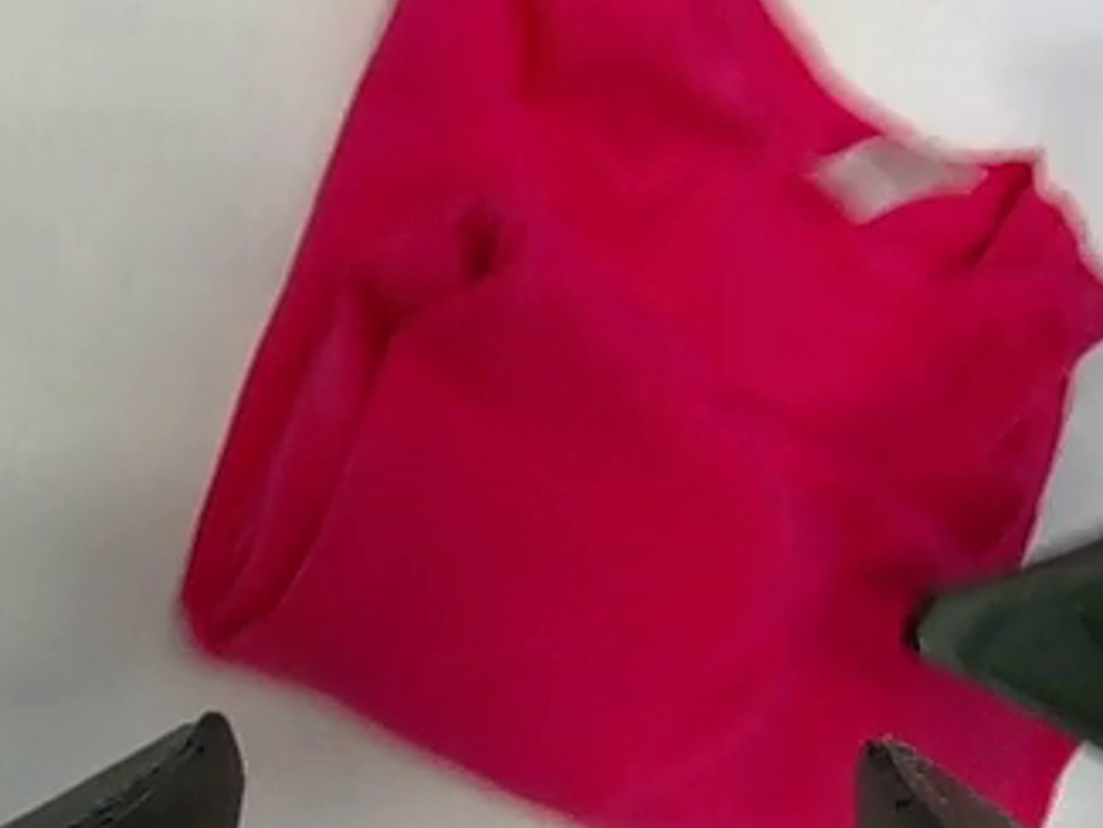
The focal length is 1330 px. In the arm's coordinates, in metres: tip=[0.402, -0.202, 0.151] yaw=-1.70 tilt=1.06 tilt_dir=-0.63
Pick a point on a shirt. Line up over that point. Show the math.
Shirt: at (636, 497)
Going straight down, the gripper lands at: (112, 689)
Error right in the image ≈ 0.098 m
Error up in the image ≈ 0.040 m
Image right, in the arm's axes = (cos(yaw), sin(yaw)) = (cos(-1.70), sin(-1.70)) = (-0.129, -0.992)
Image up, in the arm's axes = (-sin(yaw), cos(yaw)) = (0.992, -0.129)
Move = error right × image right + error up × image up = 0.098 × (-0.129, -0.992) + 0.040 × (0.992, -0.129) = (0.027, -0.102) m
Goal = tip + move = (0.402, -0.202) + (0.027, -0.102) = (0.429, -0.304) m
Distance to move = √(0.027² + (-0.102)²) = 0.106 m
Lined up before the move (within 0.02 m)? 0.106 ≥ 0.02, so no
